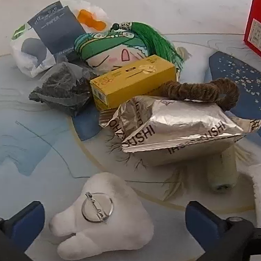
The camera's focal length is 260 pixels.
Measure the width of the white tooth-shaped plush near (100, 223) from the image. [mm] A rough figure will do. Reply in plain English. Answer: A gripper closing on the white tooth-shaped plush near (100, 223) needs an opening of about 57 millimeters.
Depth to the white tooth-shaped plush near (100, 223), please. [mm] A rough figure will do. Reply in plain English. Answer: Relative to the camera, the white tooth-shaped plush near (100, 223) sits at a depth of 140 millimeters.
